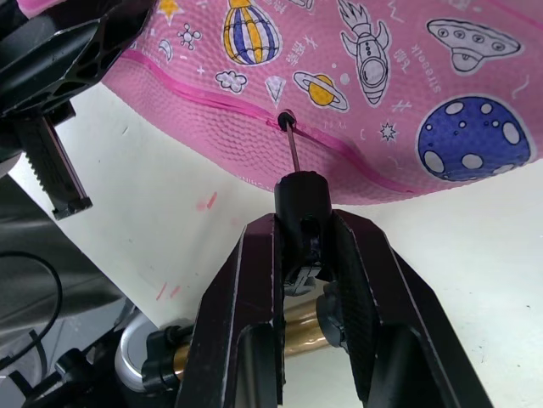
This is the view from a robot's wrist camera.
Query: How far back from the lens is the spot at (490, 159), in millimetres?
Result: It's 75 millimetres away.
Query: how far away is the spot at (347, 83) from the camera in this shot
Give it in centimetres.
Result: Roughly 9.6 centimetres.
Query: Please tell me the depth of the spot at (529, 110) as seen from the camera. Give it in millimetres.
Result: That's 67 millimetres.
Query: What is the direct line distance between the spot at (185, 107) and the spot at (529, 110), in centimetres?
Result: The distance is about 10.0 centimetres.
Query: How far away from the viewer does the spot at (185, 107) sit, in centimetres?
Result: About 12.0 centimetres from the camera.
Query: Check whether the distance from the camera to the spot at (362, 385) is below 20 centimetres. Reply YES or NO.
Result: YES
